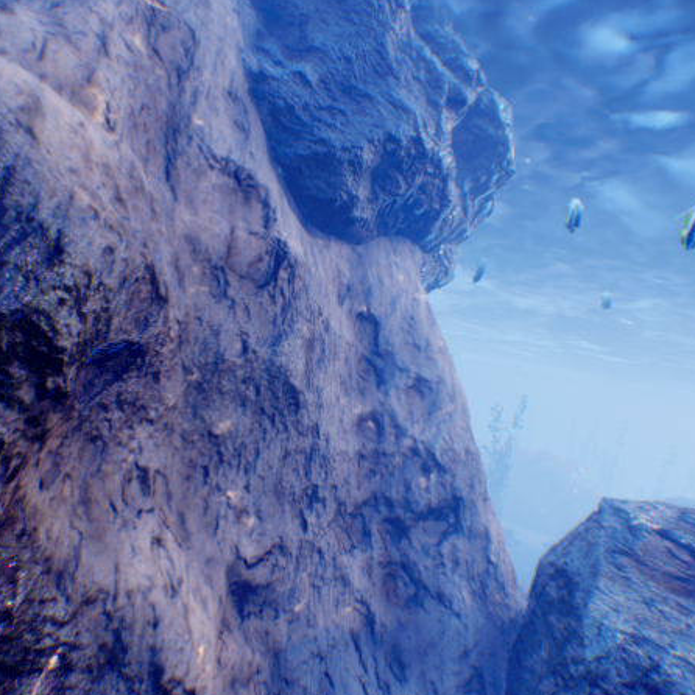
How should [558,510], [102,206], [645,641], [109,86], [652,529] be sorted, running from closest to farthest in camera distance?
[102,206], [109,86], [645,641], [652,529], [558,510]

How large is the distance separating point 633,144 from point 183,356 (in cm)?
1150

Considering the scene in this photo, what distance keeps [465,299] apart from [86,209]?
3060cm

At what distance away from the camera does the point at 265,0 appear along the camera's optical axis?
7272 mm

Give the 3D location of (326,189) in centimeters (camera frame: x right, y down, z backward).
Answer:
(-31, -214, -671)

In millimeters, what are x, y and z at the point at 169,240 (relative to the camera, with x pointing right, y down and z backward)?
(-1541, -917, -4167)

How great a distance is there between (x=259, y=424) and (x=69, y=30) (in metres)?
3.88

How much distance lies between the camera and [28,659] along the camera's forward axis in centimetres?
279

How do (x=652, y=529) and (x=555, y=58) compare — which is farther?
(x=555, y=58)

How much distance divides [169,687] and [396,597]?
357cm

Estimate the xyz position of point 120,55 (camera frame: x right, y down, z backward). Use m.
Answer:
(-1.92, -2.46, -4.05)

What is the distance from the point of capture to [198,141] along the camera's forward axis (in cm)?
521

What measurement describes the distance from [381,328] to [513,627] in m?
4.61

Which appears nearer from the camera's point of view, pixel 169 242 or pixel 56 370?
pixel 56 370

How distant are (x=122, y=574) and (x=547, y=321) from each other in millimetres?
32515

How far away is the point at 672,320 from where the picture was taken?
25168mm

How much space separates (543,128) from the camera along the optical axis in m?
11.7

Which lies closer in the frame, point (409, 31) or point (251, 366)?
point (251, 366)

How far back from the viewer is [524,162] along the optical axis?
43.9 ft

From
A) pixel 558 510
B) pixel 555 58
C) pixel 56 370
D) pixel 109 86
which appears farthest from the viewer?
pixel 558 510

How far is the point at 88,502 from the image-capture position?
3.42 m

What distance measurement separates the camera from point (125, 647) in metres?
3.32

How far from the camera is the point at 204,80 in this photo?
17.9ft
